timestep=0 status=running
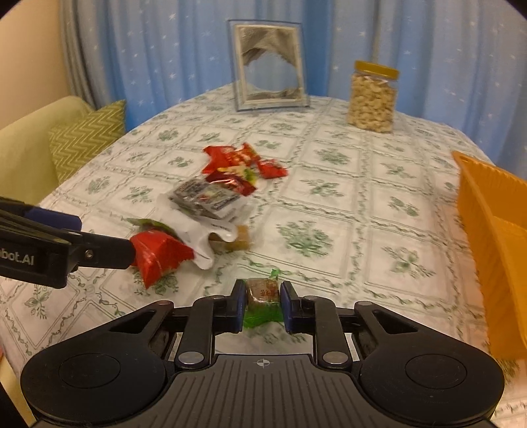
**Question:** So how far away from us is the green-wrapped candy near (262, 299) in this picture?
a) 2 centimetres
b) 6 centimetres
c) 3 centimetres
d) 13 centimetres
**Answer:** d) 13 centimetres

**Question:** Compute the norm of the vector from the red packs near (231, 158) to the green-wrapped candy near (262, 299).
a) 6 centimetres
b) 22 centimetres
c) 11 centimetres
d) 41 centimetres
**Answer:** b) 22 centimetres

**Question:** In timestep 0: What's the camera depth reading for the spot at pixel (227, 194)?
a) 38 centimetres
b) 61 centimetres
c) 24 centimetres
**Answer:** c) 24 centimetres

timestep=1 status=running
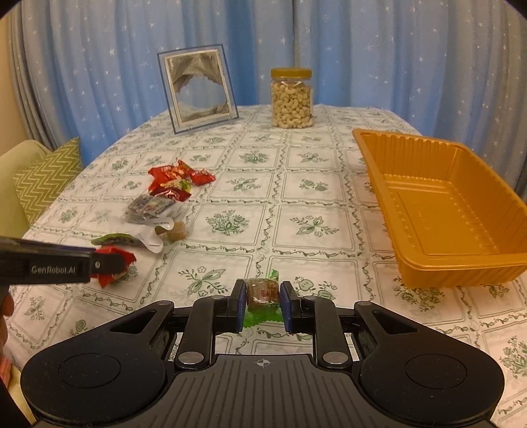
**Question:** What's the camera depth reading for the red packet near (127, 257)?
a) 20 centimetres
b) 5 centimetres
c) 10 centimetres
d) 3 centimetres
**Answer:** a) 20 centimetres

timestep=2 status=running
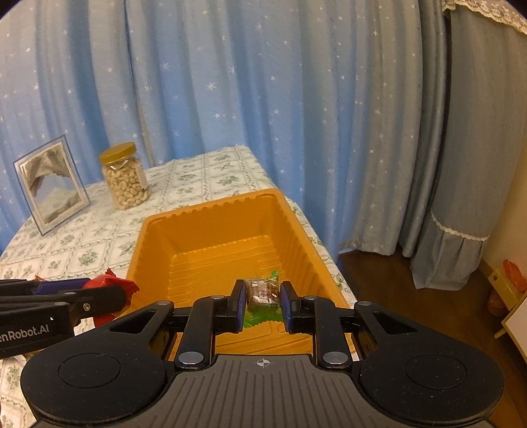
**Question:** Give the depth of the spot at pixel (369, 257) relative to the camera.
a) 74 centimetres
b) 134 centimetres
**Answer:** b) 134 centimetres

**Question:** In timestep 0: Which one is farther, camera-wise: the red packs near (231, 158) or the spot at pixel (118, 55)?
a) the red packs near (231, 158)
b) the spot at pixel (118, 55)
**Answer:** b) the spot at pixel (118, 55)

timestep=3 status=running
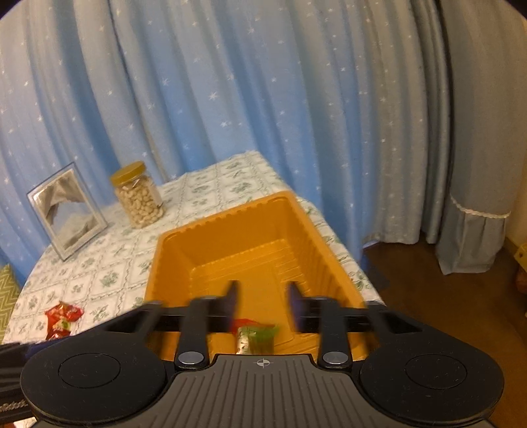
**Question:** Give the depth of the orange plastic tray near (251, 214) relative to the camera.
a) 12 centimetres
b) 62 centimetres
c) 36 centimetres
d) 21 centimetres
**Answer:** c) 36 centimetres

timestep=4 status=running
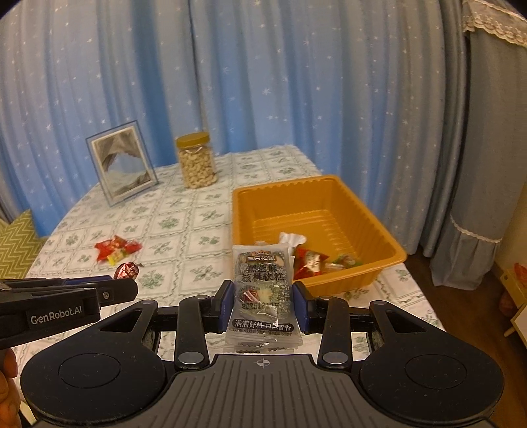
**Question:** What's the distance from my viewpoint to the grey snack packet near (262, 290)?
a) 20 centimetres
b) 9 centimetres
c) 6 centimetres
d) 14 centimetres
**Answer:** d) 14 centimetres

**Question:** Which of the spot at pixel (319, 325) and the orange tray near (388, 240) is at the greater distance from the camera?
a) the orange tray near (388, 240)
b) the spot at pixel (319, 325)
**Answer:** a) the orange tray near (388, 240)

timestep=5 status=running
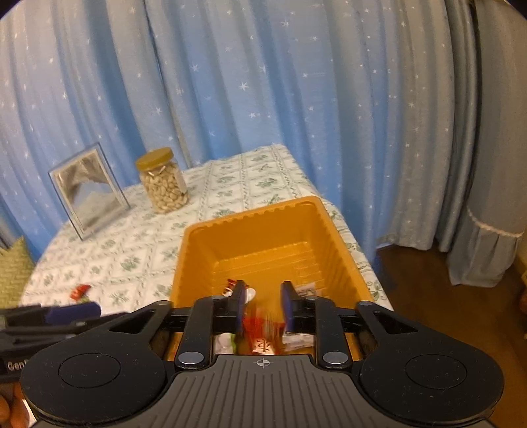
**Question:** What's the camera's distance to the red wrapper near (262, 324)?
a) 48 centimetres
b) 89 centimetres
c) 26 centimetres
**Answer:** c) 26 centimetres

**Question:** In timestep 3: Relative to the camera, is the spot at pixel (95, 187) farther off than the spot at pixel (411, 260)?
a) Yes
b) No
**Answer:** b) No

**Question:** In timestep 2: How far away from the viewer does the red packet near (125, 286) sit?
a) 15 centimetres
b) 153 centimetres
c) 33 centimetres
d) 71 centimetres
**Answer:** a) 15 centimetres

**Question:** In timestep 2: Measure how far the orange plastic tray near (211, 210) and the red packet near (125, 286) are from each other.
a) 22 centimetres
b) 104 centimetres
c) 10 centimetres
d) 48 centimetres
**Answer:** a) 22 centimetres

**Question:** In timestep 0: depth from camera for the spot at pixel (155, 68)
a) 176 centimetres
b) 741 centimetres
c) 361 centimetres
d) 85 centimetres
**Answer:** d) 85 centimetres

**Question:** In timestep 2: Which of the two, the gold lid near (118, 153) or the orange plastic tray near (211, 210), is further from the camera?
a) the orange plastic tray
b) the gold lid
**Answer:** b) the gold lid

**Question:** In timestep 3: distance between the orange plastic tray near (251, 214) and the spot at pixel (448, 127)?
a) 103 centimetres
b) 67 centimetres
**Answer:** a) 103 centimetres

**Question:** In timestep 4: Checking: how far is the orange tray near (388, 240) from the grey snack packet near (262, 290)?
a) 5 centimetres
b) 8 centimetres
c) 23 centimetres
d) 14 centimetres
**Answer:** c) 23 centimetres

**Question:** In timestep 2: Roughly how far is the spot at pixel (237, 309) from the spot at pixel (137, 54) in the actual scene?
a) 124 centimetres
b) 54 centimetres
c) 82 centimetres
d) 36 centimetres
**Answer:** c) 82 centimetres

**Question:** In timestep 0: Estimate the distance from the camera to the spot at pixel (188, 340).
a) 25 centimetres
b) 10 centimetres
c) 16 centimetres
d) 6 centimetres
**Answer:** d) 6 centimetres

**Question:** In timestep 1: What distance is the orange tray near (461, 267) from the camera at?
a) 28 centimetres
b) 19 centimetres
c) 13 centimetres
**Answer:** c) 13 centimetres

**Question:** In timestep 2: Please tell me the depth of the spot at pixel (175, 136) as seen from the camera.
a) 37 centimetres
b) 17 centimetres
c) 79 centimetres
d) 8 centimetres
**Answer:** c) 79 centimetres

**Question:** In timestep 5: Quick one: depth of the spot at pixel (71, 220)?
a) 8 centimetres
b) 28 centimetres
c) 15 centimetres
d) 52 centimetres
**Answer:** d) 52 centimetres

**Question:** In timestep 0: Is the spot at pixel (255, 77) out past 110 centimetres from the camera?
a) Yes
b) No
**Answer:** b) No

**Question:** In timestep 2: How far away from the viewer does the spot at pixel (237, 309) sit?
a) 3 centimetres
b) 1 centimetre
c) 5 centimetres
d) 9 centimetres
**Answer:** d) 9 centimetres

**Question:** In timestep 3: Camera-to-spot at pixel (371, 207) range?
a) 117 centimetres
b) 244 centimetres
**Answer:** a) 117 centimetres

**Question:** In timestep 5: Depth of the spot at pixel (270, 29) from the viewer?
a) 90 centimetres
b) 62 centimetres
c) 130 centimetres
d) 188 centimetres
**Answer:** b) 62 centimetres

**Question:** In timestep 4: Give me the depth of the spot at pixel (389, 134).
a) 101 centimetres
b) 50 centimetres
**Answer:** a) 101 centimetres

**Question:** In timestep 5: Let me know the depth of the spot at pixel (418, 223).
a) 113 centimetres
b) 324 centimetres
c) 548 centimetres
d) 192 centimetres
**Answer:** a) 113 centimetres

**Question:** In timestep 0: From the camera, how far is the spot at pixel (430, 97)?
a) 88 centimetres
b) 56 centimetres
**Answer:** b) 56 centimetres

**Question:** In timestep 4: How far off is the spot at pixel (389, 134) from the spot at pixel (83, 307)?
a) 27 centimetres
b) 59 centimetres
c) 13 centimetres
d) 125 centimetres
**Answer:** d) 125 centimetres

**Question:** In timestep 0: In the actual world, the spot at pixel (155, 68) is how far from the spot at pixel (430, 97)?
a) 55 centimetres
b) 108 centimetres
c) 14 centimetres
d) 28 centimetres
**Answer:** b) 108 centimetres

